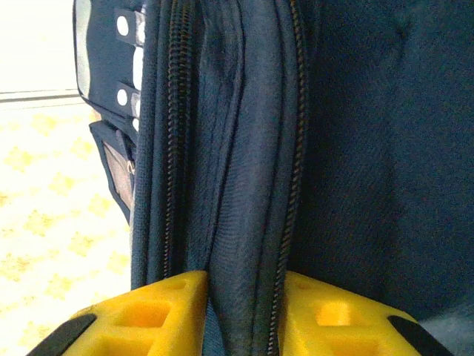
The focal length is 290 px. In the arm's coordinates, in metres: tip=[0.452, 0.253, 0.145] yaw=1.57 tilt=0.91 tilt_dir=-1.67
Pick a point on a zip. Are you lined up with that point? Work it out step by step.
Zip: at (301, 122)
Going straight down, the gripper lands at: (241, 284)
Offset right in the picture ~ 0.014 m
Offset up in the picture ~ 0.054 m
Picture right, in the arm's axes = (cos(yaw), sin(yaw)) = (cos(1.57), sin(1.57)) = (0.001, 1.000)
Picture up, in the arm's axes = (-sin(yaw), cos(yaw)) = (-1.000, 0.001)
Move = offset right * picture right + offset up * picture up = 0.014 * (0.001, 1.000) + 0.054 * (-1.000, 0.001) = (-0.054, 0.014) m
Target = tip + move = (0.452, 0.253) + (-0.054, 0.014) = (0.398, 0.267) m
Distance to move = sqrt((-0.054)**2 + 0.014**2) = 0.056 m
Lined up (within 0.02 m)? 0.056 >= 0.02, so no
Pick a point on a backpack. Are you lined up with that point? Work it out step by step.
Backpack: at (275, 137)
Going straight down, the gripper lands at: (241, 284)
Offset right in the picture ~ 0.012 m
Offset up in the picture ~ 0.051 m
Picture right, in the arm's axes = (cos(yaw), sin(yaw)) = (cos(1.57), sin(1.57)) = (0.001, 1.000)
Picture up, in the arm's axes = (-sin(yaw), cos(yaw)) = (-1.000, 0.001)
Move = offset right * picture right + offset up * picture up = 0.012 * (0.001, 1.000) + 0.051 * (-1.000, 0.001) = (-0.051, 0.012) m
Target = tip + move = (0.452, 0.253) + (-0.051, 0.012) = (0.401, 0.265) m
Distance to move = sqrt((-0.051)**2 + 0.012**2) = 0.052 m
Lined up (within 0.02 m)? 0.052 >= 0.02, so no
